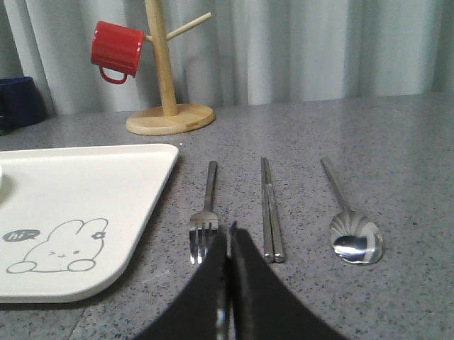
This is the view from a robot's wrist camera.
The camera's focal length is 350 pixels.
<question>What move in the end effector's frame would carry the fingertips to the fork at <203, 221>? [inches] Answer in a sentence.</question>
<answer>The fingertips will meet the fork at <203, 221> after a gripper-frame move of 0.8 inches to the left, 2.9 inches down and 5.9 inches forward.</answer>
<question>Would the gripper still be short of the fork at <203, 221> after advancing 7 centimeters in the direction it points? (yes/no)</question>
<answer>yes</answer>
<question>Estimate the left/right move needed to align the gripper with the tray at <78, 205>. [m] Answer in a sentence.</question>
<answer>Lining my fingers up with the tray at <78, 205> takes a sideways move of 0.150 meters to the left.</answer>
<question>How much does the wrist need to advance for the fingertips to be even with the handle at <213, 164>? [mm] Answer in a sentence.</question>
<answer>Ignoring sideways offset, the handle at <213, 164> is ahead of the fingertips along the gripper's axis by 287 millimeters.</answer>
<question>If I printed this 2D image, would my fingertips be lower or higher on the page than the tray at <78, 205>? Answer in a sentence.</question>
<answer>The fingertips are lower in the 2D image.</answer>
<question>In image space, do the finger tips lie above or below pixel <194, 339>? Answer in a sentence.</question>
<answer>In the shot, the finger tips are above pixel <194, 339>.</answer>
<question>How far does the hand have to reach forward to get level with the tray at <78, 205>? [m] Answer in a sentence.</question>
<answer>The remaining forward travel before the fingers are even with the tray at <78, 205> is 0.212 meters.</answer>
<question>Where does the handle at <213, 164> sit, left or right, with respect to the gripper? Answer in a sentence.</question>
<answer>Compared with the jaws, the handle at <213, 164> is off to the left.</answer>
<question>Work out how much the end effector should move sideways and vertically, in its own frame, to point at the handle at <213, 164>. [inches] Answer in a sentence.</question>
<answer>The sideways and vertical offset from the gripper's axis to the handle at <213, 164> is 0.7 inches to the left and 3.0 inches down.</answer>
